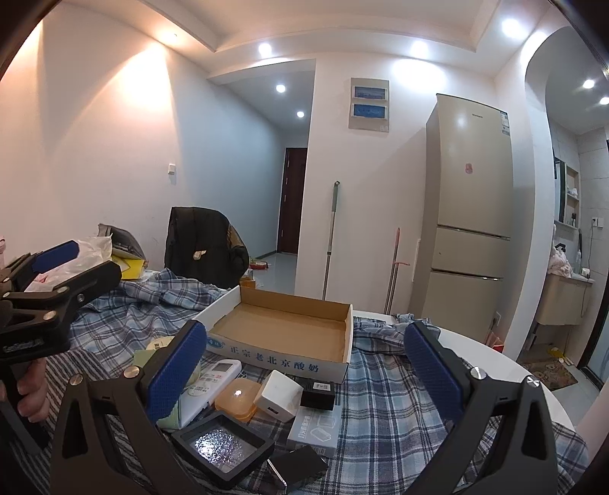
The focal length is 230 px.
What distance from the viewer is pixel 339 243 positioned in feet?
5.843

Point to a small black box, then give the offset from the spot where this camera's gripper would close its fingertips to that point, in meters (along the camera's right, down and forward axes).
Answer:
(317, 395), offset (0.013, 0.104, 0.075)

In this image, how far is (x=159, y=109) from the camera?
1.484 m

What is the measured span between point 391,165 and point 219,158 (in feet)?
6.553

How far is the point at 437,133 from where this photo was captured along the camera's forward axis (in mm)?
1099

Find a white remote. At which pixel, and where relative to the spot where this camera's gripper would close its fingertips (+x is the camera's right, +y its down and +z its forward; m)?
(213,377), offset (-0.110, 0.111, 0.110)

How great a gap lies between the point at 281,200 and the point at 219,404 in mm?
4607

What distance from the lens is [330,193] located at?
1.755 m

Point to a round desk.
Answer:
(475,343)

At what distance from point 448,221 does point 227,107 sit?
2764 mm

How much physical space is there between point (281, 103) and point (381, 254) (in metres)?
2.611

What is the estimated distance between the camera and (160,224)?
1.865 meters

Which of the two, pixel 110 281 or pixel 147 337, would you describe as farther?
pixel 147 337

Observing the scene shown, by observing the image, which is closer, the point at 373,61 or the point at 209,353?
the point at 209,353

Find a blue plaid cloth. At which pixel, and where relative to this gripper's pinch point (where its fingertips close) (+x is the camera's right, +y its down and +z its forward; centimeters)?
(381, 380), offset (11.0, 14.4, 15.6)

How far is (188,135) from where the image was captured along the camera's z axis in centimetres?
195.0

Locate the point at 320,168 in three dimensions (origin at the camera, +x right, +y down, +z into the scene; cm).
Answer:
(13.4, -66.9, 174.9)

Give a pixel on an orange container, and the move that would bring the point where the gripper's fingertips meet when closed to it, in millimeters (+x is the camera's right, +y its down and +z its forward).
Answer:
[238, 396], offset (-73, 120, 87)

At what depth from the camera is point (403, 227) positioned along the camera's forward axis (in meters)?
1.624

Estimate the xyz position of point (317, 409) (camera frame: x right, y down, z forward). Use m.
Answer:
(0.015, 0.164, 0.210)

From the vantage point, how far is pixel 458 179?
1044 mm

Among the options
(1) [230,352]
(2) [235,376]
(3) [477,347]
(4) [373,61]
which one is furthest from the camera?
(4) [373,61]

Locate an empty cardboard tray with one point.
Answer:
(282, 352)
